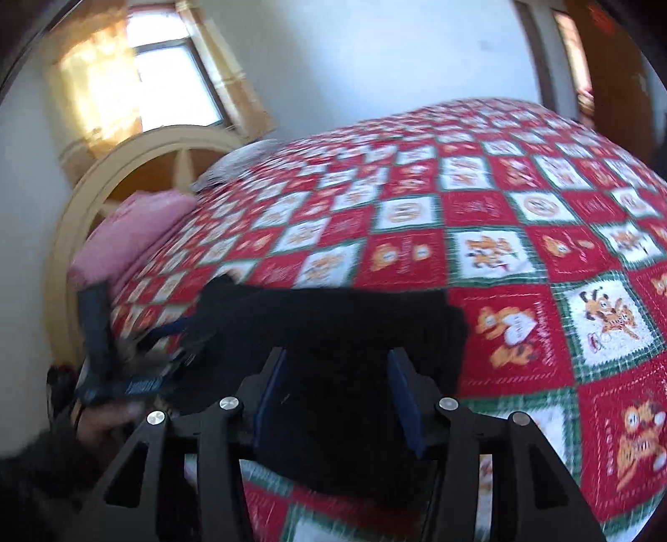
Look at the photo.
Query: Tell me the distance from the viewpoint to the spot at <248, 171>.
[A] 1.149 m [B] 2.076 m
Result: A
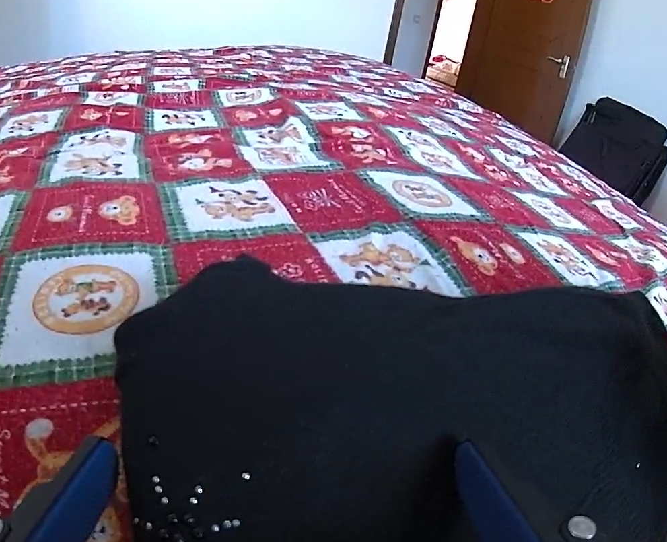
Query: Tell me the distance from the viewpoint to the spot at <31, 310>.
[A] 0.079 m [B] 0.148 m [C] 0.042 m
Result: B
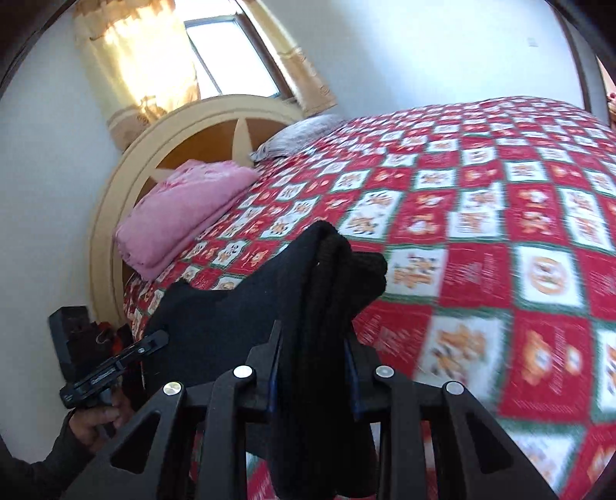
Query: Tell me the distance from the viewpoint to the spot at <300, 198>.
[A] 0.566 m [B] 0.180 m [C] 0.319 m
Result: A
